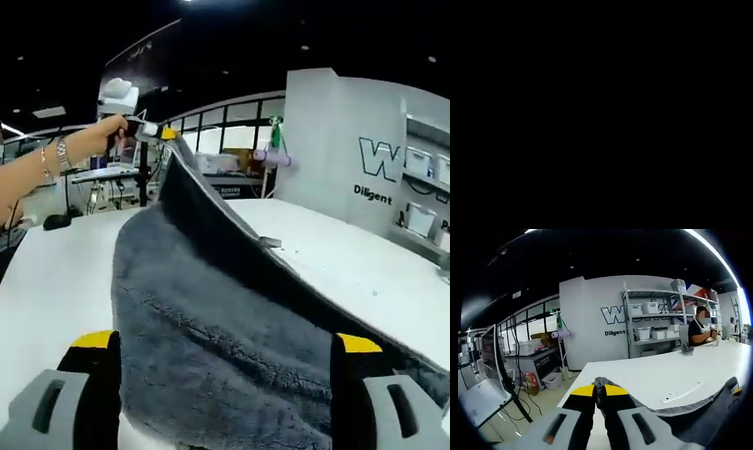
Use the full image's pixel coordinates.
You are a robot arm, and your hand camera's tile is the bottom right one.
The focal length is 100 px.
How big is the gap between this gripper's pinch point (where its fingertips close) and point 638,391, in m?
0.370

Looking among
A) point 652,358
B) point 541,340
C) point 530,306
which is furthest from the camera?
point 530,306

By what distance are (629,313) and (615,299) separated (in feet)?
2.715

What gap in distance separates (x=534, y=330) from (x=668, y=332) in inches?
169.28

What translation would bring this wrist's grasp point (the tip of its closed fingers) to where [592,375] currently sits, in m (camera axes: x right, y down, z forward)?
(-0.061, 0.192, 0.500)

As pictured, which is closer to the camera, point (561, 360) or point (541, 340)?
point (541, 340)

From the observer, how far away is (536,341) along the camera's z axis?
1.756 meters

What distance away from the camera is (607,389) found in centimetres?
9.2

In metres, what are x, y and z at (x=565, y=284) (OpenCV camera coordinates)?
(-1.041, -1.584, 2.302)

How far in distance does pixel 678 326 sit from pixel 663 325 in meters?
0.596

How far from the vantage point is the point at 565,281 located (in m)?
2.295

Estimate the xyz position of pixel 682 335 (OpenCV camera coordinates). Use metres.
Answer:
(1.365, -0.077, 1.228)

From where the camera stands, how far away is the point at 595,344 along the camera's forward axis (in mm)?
2532

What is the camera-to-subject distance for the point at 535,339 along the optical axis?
206.3cm

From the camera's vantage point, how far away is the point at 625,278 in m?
2.315

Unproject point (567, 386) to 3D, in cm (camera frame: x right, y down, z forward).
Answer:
(-70.5, 94.5, 172.5)

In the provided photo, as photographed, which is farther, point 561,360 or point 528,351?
point 561,360

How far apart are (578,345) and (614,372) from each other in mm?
2008

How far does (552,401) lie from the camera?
120.3 centimetres

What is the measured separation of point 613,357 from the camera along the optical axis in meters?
2.555

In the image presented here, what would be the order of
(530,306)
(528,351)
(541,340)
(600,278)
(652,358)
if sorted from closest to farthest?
(652,358) < (528,351) < (541,340) < (600,278) < (530,306)

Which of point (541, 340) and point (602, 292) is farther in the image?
point (602, 292)

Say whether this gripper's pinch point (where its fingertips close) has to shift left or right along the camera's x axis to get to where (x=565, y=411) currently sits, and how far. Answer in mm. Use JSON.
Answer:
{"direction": "left", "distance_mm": 25}

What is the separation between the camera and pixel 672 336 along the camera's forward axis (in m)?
1.850

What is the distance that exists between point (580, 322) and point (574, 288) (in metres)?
1.019

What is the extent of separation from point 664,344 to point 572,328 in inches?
102.30

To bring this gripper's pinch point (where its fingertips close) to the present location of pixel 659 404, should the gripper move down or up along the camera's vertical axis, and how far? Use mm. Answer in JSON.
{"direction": "down", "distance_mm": 201}
